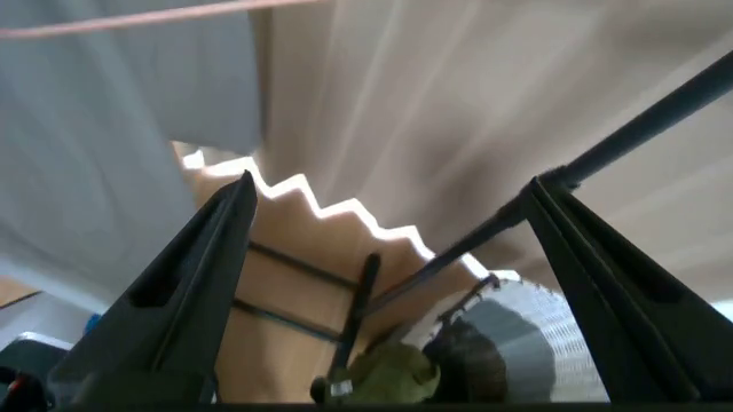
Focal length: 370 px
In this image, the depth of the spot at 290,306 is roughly 1.010 metres.
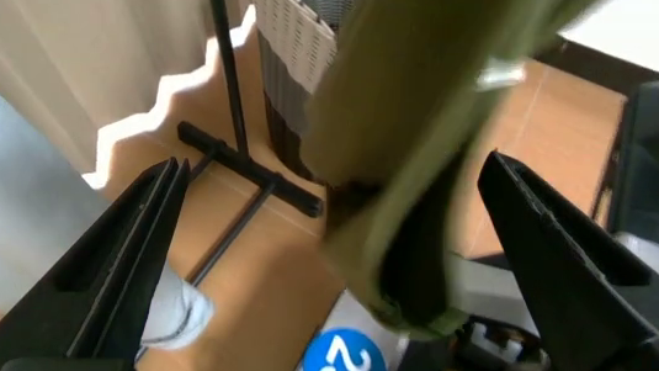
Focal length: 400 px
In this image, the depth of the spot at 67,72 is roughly 0.689 metres.
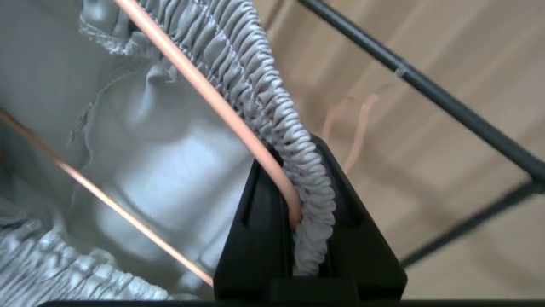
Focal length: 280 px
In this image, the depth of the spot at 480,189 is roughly 0.674 metres.
